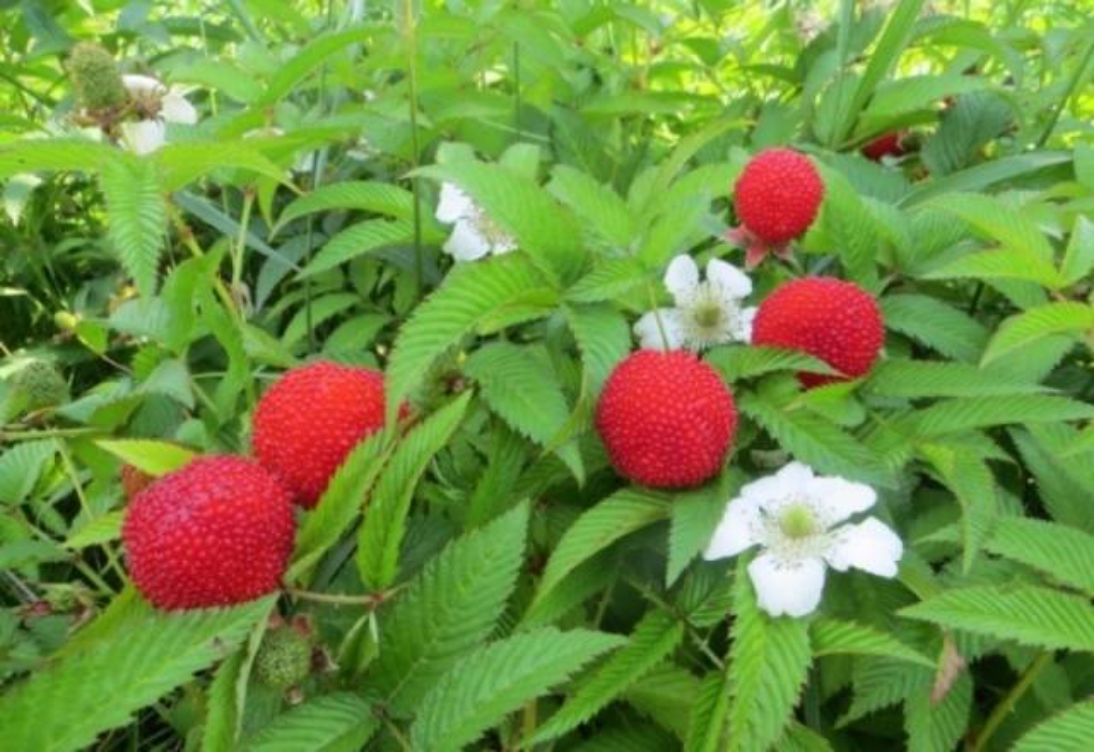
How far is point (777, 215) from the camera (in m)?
0.254
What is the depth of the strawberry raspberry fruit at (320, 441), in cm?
20.1
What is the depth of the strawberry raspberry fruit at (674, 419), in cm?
20.9
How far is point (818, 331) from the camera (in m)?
0.231
